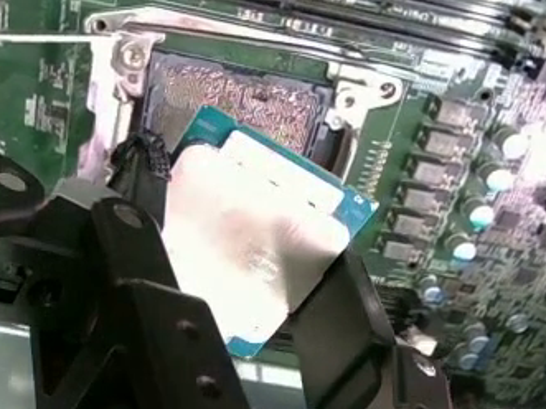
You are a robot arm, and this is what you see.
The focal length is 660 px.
point [94, 366] depth estimate (centimeters) = 9.0
point [368, 5] range from camera (centimeters) = 21.0
point [490, 368] depth estimate (centimeters) = 27.9
closest to lens, point [274, 228] or point [398, 241] = point [274, 228]
